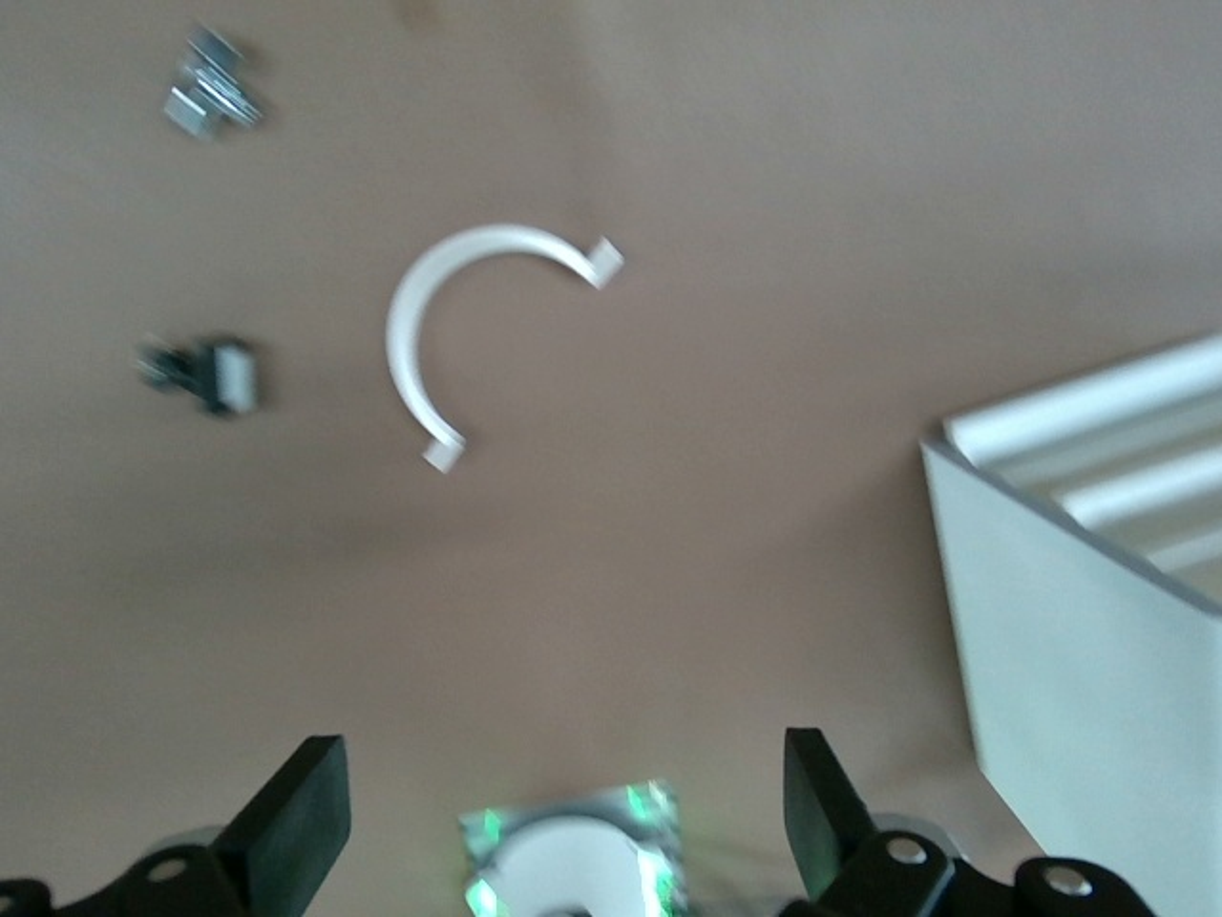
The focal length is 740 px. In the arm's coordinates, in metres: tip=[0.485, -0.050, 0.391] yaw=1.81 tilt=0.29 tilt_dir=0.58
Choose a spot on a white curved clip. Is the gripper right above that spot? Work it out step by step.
White curved clip: pixel (482, 243)
Going straight down, the gripper lands at: (545, 357)
Error right in the image ≈ -0.039 m
Error up in the image ≈ 0.082 m
Image right, in the arm's axes = (cos(yaw), sin(yaw)) = (cos(1.81), sin(1.81)) = (-0.237, 0.972)
Image up, in the arm's axes = (-sin(yaw), cos(yaw)) = (-0.972, -0.237)
Move = error right · image right + error up · image up = -0.039 · (-0.237, 0.972) + 0.082 · (-0.972, -0.237) = (-0.070, -0.057) m
Target = tip + move = (0.485, -0.050) + (-0.070, -0.057) = (0.415, -0.107) m
Length of the move = √((-0.070)² + (-0.057)²) = 0.090 m
Lined up (within 0.02 m)? 0.090 ≥ 0.02, so no
